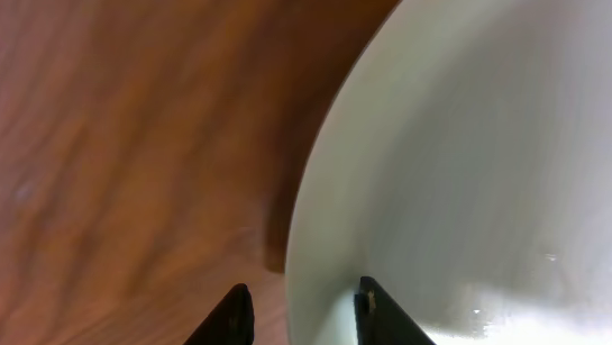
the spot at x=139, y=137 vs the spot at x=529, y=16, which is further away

the spot at x=139, y=137

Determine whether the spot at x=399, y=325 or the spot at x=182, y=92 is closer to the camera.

the spot at x=399, y=325

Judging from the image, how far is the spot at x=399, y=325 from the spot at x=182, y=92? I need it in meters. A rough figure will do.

0.09 meters

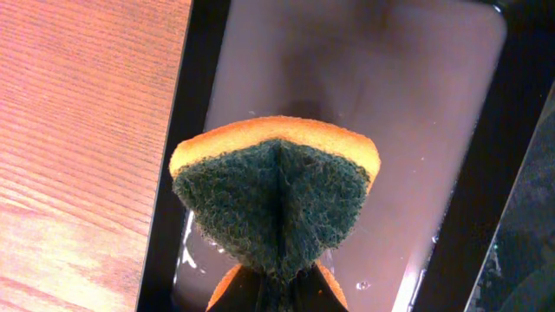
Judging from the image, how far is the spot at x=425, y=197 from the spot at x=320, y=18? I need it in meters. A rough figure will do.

0.14 meters

